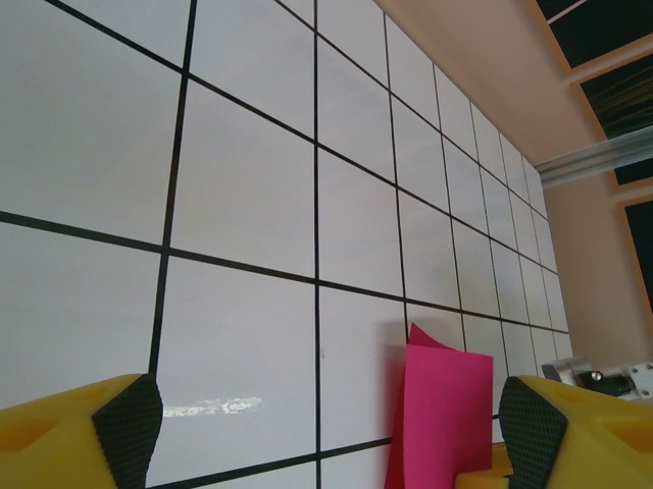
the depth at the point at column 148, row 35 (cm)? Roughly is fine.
The depth is 20 cm.
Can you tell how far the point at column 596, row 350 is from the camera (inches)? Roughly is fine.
27 in, roughly.
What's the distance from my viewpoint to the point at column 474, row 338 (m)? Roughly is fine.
It's about 0.40 m away.
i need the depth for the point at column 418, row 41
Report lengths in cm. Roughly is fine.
47 cm from the camera.
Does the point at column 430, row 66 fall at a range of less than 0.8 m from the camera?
yes
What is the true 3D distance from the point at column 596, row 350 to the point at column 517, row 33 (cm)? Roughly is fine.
Around 54 cm.
